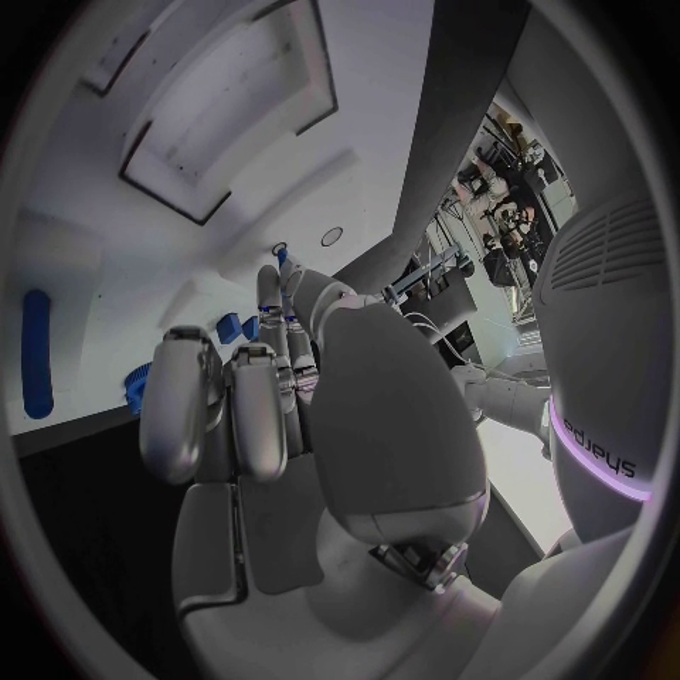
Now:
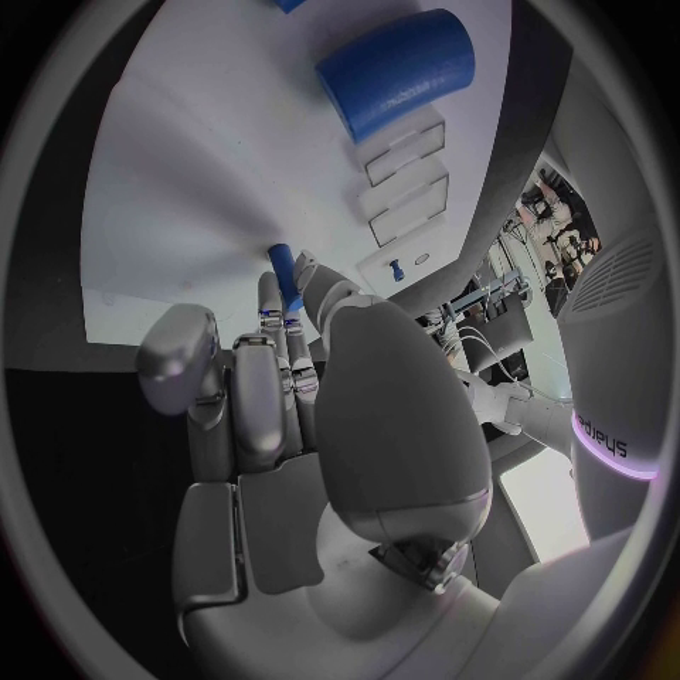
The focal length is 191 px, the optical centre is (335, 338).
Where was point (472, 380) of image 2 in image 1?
hidden
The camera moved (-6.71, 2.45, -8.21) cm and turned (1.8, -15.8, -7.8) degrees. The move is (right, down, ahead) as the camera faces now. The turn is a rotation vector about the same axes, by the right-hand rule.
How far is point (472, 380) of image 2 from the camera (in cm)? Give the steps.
In image 1: hidden, so can't triangulate
Estimated depth ≈ 33.6 cm
